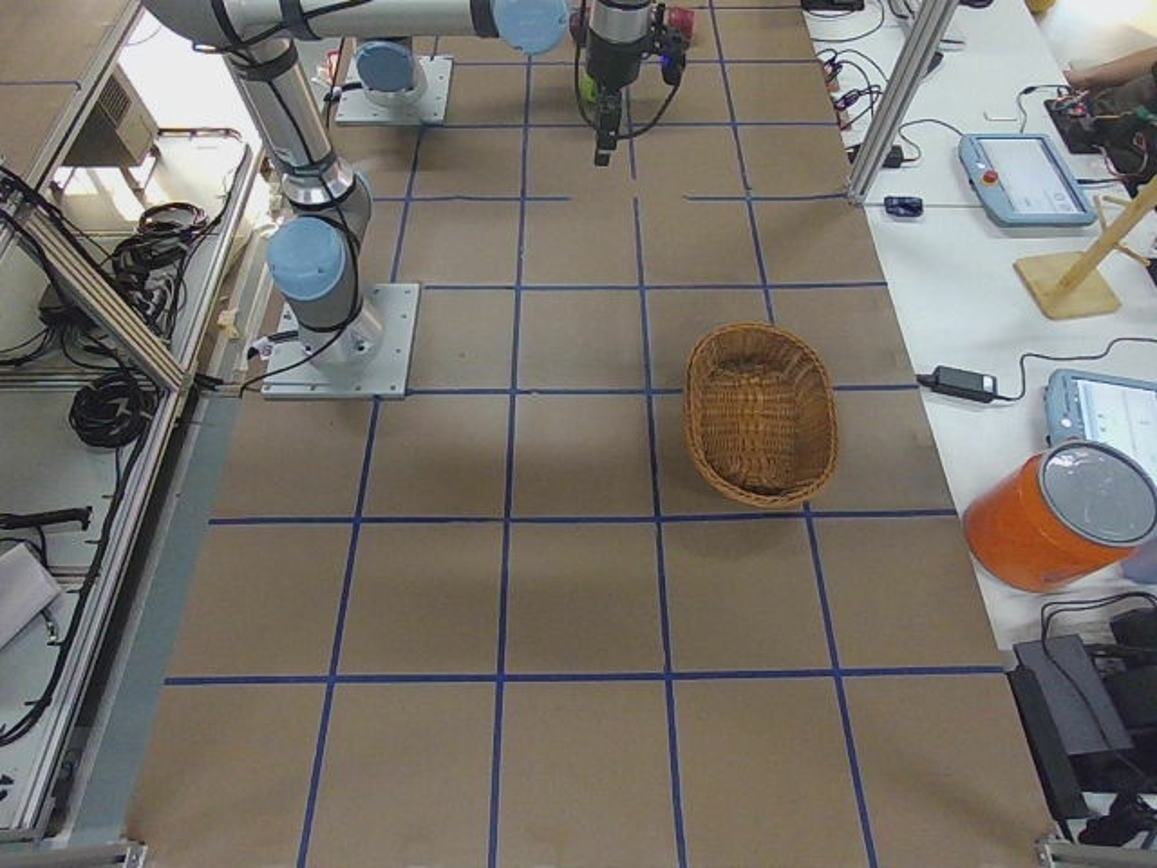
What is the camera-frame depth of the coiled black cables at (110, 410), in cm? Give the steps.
Edges: (71, 410), (150, 410)
Actual size ~ 22.3 cm
Apparent size = 150 - 71 = 79 px
Focal length ~ 670 px
Distance from the camera = focal length * actual size / apparent size = 670 * 22.3 / 79 = 189.1 cm
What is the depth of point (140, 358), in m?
1.86
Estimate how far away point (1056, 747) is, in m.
0.89
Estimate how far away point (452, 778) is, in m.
0.89
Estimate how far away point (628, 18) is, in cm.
80.2
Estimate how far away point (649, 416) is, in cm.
115.7
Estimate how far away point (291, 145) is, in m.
0.98
